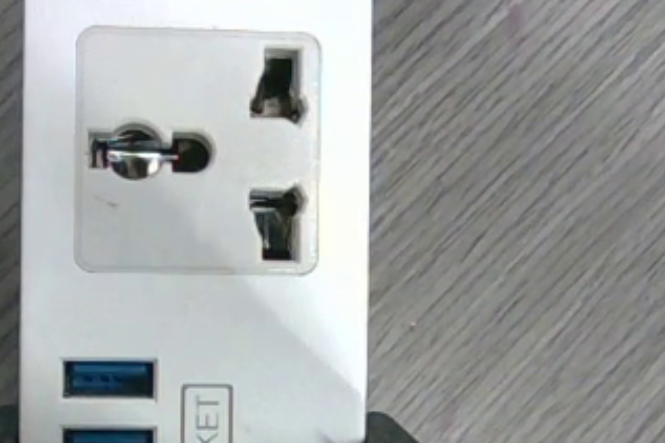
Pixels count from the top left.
Would a 1.4 cm slot accommodate the socket @ x=166, y=219 widthwise? Yes or no?
no
The white power strip @ x=198, y=28 is how far from the socket @ x=166, y=219 in cm? A rough figure will do. Leave out the unit.
3
The white power strip — depth in cm? A rough figure will do. Leave out the unit.
12
How much distance separates the camera from the socket @ x=166, y=219 in cm? A rough figure will do. Leave out the unit.
12
